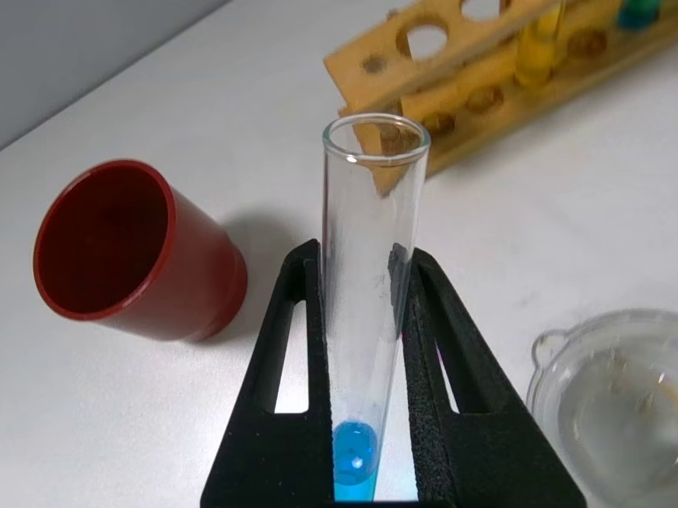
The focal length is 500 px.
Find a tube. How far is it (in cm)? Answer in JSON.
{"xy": [367, 331], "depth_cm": 11.9}
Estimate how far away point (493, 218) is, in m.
0.277
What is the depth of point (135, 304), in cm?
22.6
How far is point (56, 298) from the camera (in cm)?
24.2
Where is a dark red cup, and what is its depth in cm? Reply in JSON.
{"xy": [104, 257], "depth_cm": 28.7}
